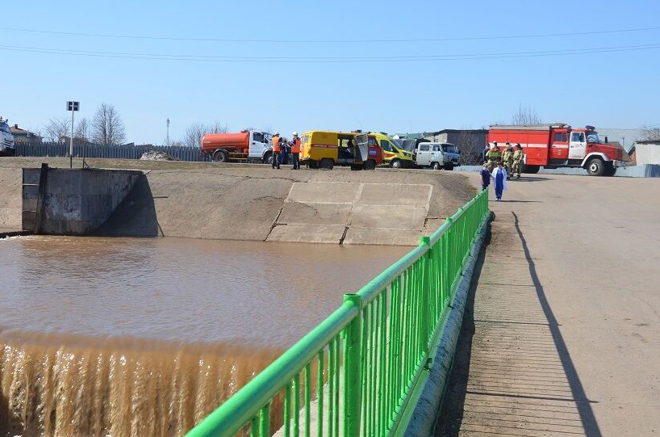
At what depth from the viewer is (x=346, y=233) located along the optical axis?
2350 cm

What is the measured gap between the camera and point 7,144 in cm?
4235

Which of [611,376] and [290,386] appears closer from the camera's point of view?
[290,386]

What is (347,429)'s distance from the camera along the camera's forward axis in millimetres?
3206

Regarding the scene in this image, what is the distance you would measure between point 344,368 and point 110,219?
23826 millimetres

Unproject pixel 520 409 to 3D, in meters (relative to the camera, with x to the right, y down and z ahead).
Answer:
(1.49, 1.50, 5.81)

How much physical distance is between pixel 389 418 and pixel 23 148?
2171 inches

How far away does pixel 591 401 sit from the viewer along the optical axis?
6063 mm

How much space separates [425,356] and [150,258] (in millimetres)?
14132

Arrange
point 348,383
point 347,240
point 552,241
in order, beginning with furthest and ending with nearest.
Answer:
1. point 347,240
2. point 552,241
3. point 348,383

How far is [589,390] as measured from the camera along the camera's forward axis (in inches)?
251

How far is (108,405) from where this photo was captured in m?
9.11

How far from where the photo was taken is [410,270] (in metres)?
5.26

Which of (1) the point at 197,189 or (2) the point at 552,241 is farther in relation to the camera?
(1) the point at 197,189

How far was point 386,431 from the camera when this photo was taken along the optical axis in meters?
4.33

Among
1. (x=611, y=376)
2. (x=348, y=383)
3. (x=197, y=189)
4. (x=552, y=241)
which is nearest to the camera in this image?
(x=348, y=383)

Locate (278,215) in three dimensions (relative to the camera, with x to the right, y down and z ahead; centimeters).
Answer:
(-175, -11, 2514)

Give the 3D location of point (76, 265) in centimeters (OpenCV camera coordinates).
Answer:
(-609, 112, 1767)

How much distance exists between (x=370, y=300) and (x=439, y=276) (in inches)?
152

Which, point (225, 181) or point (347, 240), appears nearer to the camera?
point (347, 240)

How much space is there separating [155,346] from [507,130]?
34.2m

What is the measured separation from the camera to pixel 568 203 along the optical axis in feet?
89.5

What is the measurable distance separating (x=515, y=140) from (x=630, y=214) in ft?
54.0
